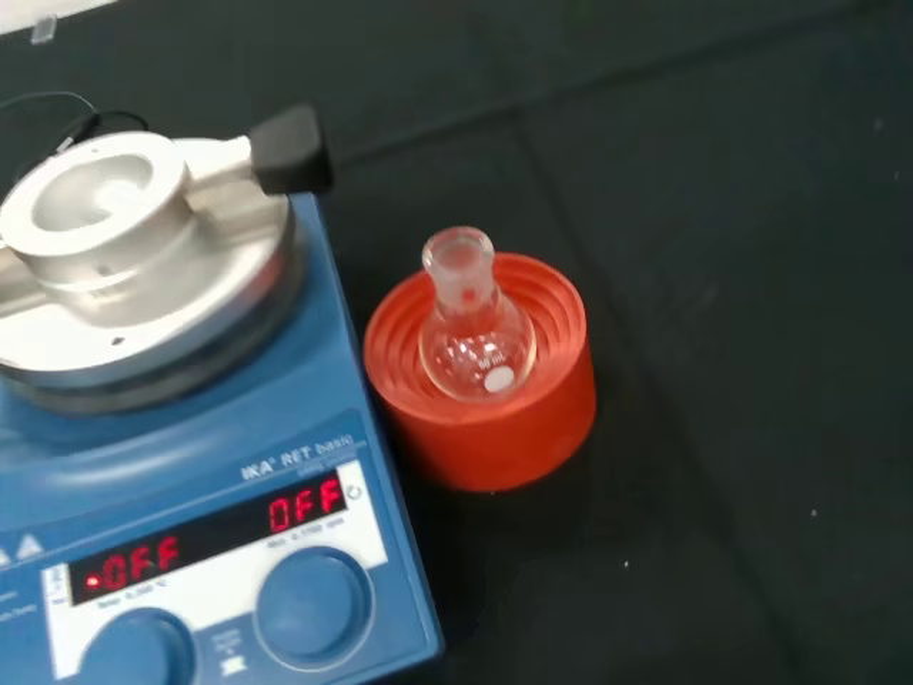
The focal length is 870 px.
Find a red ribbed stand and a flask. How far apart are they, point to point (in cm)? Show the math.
Red ribbed stand: pixel (490, 445), depth ~ 34.0 cm
Flask: pixel (477, 338), depth ~ 34.5 cm
Gap across the image ~ 4.2 cm
Depth gap = 34.5 - 34.0 = 0.5 cm
Straight-line distance = sqrt(gap across the image**2 + depth gap**2) = sqrt(4.2**2 + 0.5**2) = 4.2 cm
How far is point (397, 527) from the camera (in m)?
0.308
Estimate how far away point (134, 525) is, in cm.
32.0
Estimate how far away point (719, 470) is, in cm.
35.0
